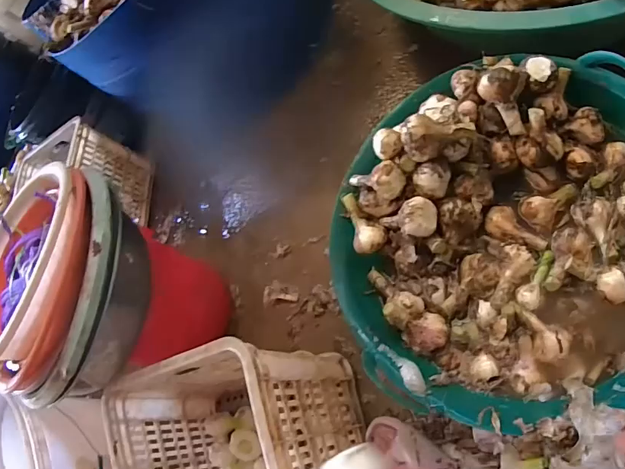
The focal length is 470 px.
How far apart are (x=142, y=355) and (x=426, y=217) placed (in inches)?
22.32

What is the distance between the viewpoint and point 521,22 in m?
0.623

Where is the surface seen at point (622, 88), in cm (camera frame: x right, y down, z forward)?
(42.9, -22.8, 54.5)

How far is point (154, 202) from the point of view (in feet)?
4.029

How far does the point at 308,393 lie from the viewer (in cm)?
66.1

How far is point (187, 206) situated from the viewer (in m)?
1.142

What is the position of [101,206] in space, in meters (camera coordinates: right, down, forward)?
(-0.310, -0.046, 0.633)

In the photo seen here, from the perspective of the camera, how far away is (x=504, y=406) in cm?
54.7

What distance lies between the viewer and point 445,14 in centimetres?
70.0

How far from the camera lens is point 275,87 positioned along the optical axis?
1104mm

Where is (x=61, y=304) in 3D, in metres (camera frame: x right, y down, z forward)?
(-0.338, 0.079, 0.549)

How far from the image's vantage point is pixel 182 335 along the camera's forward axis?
80.1 centimetres

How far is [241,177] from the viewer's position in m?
1.065
